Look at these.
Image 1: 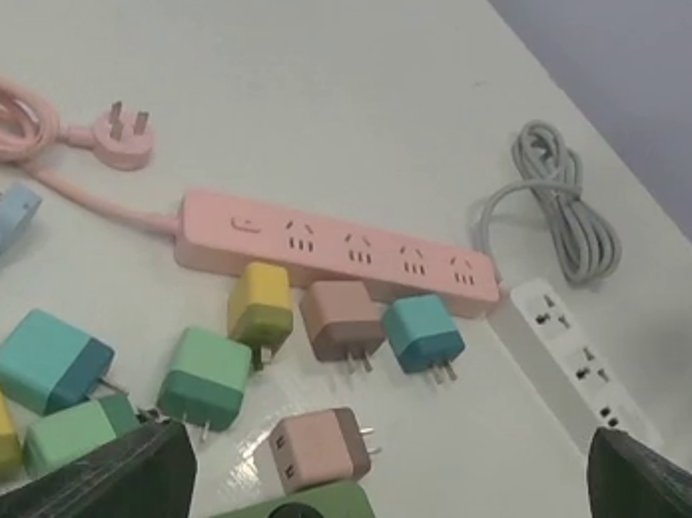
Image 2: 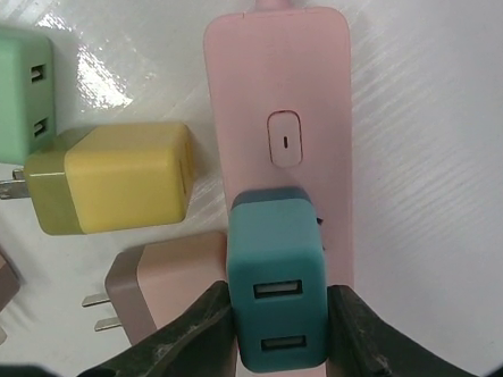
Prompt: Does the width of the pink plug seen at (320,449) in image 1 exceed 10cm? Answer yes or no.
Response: no

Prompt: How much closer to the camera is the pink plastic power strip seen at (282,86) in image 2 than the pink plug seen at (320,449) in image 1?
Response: 29.5cm

